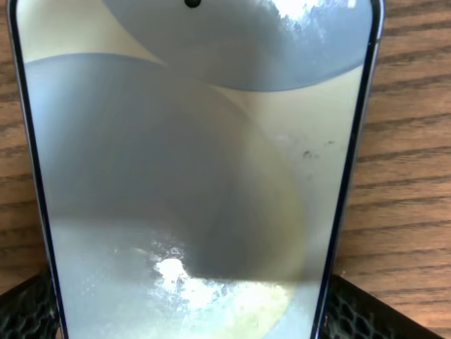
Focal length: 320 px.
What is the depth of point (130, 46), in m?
0.067
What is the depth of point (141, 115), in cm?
7.2
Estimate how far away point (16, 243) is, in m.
0.092
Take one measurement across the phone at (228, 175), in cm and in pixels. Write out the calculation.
True span ~ 7.8 cm
Endpoints: (34, 175), (349, 175)
Span in the image = 349 - 34 = 315 px
